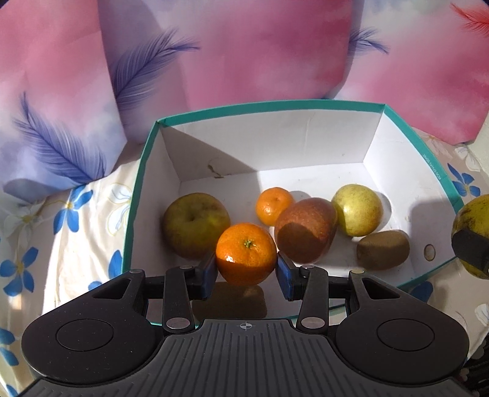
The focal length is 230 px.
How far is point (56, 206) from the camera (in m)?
0.302
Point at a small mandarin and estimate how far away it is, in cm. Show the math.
Position in the image: (273, 206)
Edges: (259, 220), (284, 189)
Span in the image = √((284 − 259)² + (220 − 189)²) = 40 px
Actual span ≈ 4.3 cm
Depth = focal length × actual span / span in the image = 230 × 4.3 / 40 = 24.7 cm
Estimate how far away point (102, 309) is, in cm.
6.0
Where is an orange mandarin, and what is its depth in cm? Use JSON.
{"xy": [245, 253], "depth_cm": 12.6}
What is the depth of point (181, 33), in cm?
25.1
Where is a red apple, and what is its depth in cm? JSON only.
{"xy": [305, 233], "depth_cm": 19.4}
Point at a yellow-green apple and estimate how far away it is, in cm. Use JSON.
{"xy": [357, 209], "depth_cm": 21.2}
